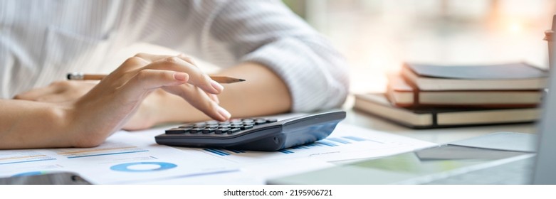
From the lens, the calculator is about 91.1 centimetres away.
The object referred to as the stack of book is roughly 20.7 centimetres long.
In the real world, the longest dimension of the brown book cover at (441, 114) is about 19.7 centimetres.
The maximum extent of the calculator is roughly 17.4 centimetres.
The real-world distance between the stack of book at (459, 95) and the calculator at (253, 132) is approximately 29.5 centimetres.
